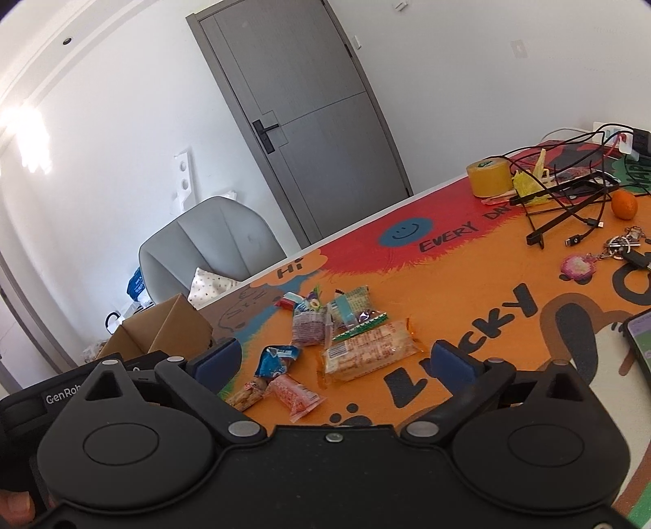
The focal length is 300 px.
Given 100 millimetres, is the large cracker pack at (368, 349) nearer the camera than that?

no

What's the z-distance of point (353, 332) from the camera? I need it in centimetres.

32.2 centimetres

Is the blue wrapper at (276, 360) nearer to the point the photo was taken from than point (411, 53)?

yes

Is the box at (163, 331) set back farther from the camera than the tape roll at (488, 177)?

no

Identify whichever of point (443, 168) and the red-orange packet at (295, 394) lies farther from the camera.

point (443, 168)

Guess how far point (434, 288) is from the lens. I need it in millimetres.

335 millimetres

